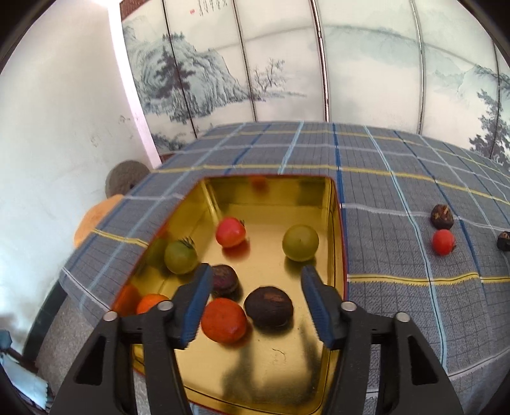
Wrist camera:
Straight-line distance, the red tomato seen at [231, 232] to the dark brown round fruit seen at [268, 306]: 9.5 cm.
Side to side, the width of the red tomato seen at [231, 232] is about 3.2 cm.
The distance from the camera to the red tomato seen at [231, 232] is 20.8 cm.
